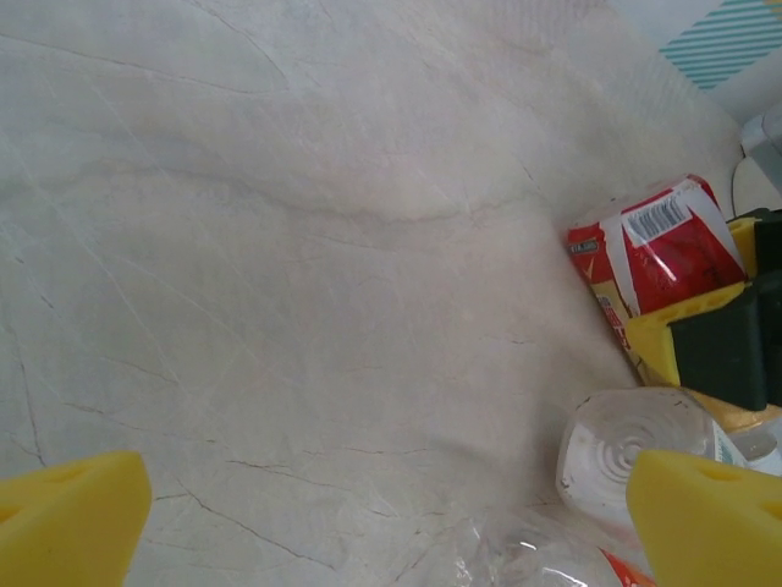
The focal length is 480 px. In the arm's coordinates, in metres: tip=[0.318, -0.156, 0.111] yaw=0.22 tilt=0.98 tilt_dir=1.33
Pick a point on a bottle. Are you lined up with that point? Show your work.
Bottle: pixel (620, 422)
Spot straight below the gripper: (239, 482)
Offset right in the image ≈ 0.154 m
Offset up in the image ≈ 0.023 m
Image right, in the arm's axes = (cos(yaw), sin(yaw)) = (cos(0.22), sin(0.22)) = (0.976, 0.218)
Image up, in the arm's axes = (-sin(yaw), cos(yaw)) = (-0.218, 0.976)
Move = offset right × image right + offset up × image up = 0.154 × (0.976, 0.218) + 0.023 × (-0.218, 0.976) = (0.145, 0.056) m
New position = tip + move = (0.318, -0.156) + (0.145, 0.056) = (0.463, -0.100) m
Length of the move = √(0.145² + 0.056²) = 0.155 m
Lined up (within 0.02 m)? 0.155 ≥ 0.02, so no
